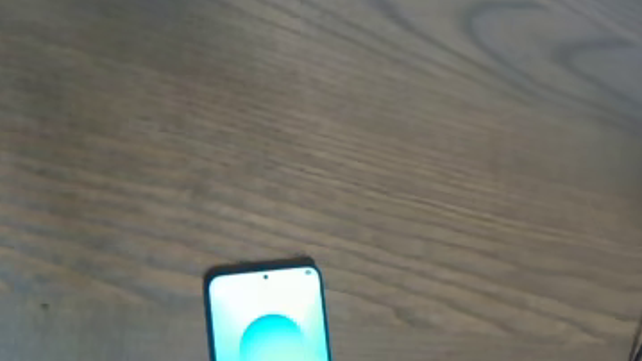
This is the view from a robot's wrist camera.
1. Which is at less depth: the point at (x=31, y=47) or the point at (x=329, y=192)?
The point at (x=31, y=47)
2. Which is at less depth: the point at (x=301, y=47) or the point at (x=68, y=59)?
The point at (x=68, y=59)
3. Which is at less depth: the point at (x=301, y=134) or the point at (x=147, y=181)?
The point at (x=147, y=181)
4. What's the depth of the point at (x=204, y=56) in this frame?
About 14.7 inches
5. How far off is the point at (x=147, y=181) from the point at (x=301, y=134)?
About 4.2 inches
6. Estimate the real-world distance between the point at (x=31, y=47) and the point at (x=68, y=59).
About 0.8 inches
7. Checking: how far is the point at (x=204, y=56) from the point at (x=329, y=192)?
About 4.7 inches
